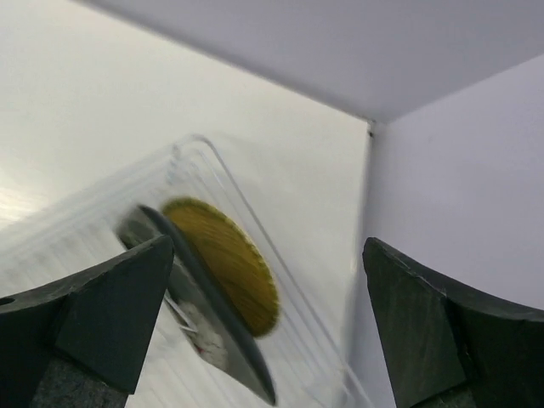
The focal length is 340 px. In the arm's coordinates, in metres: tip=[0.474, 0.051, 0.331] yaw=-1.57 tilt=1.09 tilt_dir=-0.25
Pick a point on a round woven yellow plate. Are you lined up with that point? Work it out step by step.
Round woven yellow plate: pixel (240, 269)
Spot straight below the gripper: (175, 252)
Offset right in the image ≈ 0.043 m
Offset up in the image ≈ -0.018 m
Image right, in the arm's axes = (cos(yaw), sin(yaw)) = (cos(-1.57), sin(-1.57)) = (0.001, -1.000)
Image up, in the arm's axes = (-sin(yaw), cos(yaw)) = (1.000, 0.001)
Move = offset right × image right + offset up × image up = 0.043 × (0.001, -1.000) + (-0.018) × (1.000, 0.001) = (-0.018, -0.043) m
Goal = tip + move = (0.474, 0.051) + (-0.018, -0.043) = (0.456, 0.008) m
Distance to move = √((-0.018)² + (-0.043)²) = 0.047 m
Lined up (within 0.02 m)? 0.047 ≥ 0.02, so no
